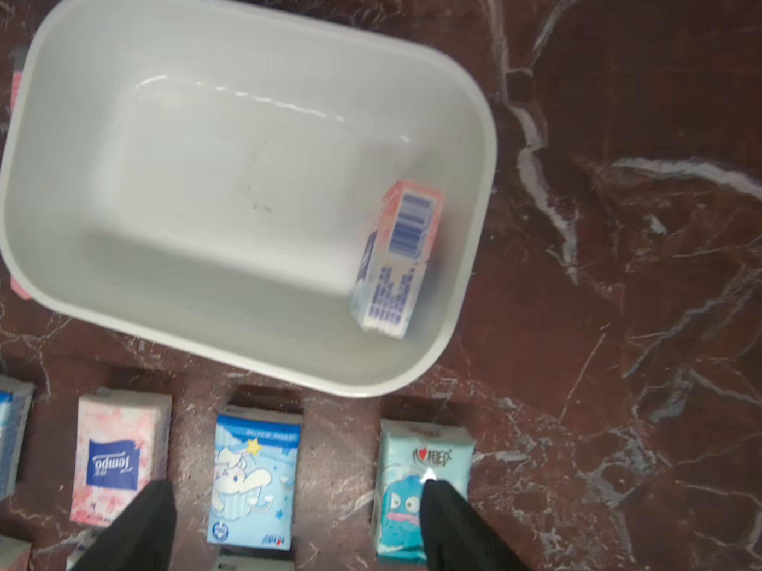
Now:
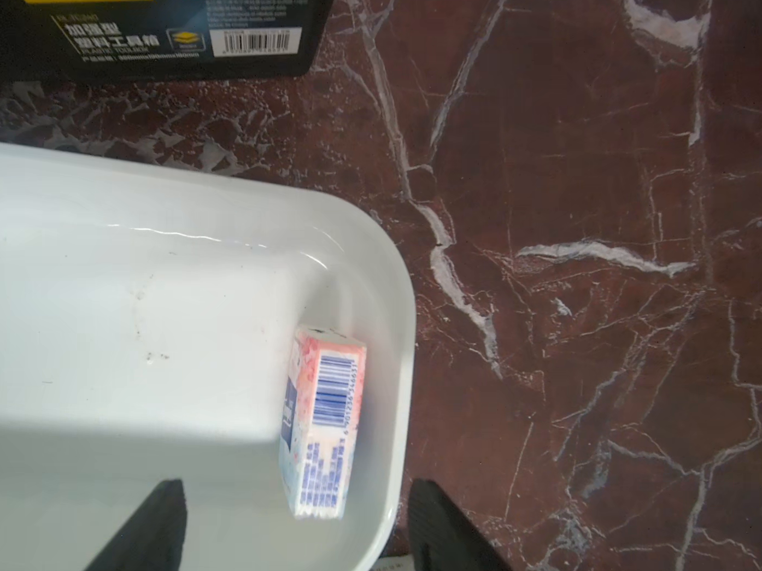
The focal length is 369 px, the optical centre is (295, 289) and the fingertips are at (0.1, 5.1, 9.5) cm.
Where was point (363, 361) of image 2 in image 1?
[440, 208]
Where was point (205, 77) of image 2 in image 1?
out of view
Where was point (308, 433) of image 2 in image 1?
[383, 259]
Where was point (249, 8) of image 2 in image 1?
out of view
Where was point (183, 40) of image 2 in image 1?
out of view
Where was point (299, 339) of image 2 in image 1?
[385, 194]
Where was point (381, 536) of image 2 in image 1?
[431, 354]
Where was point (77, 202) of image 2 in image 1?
[220, 66]
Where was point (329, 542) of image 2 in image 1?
[387, 357]
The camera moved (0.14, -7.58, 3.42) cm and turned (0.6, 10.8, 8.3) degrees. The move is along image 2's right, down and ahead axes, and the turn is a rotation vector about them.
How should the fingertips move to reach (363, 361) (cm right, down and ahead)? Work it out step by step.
Match in image 1: (440, 208)
Lens distortion: small
Without the rotation = (440, 208) rotated by (-0.6, -10.8, -8.3) degrees = (352, 202)
Shift in y = 202 - 361 = -159 px
Pixels from centre = 202 - 289 = -87 px
Depth = (focal length × move down - pixels from centre × move ahead) / shift = (369 × (-7.58) - (-87) × 3.42) / (-159) = (-2797.02 - (-297.54)) / (-159) = -2499.48 / (-159) = 15.7 cm
Right of the camera ≈ 2.9 cm
Down from the camera ≈ 2.9 cm
From the fingertips = (right, down, depth) - fingertips = (2.9, 2.9, 15.7) - (0.1, 5.1, 9.5) = (2.8, -2.2, 6.2) cm
Is that point where the fingertips would close? no
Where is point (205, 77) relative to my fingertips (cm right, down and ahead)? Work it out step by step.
Match in image 1: out of view, so can't triangulate
Estimated depth ≈ 20.2 cm
Right of the camera ≈ -4.9 cm
Down from the camera ≈ -10.8 cm
From the fingertips = (right, down, depth) - fingertips = (-4.9, -10.8, 20.2) - (0.1, 5.1, 9.5) = (-5.0, -15.9, 10.7) cm
Is that point where the fingertips would close? no
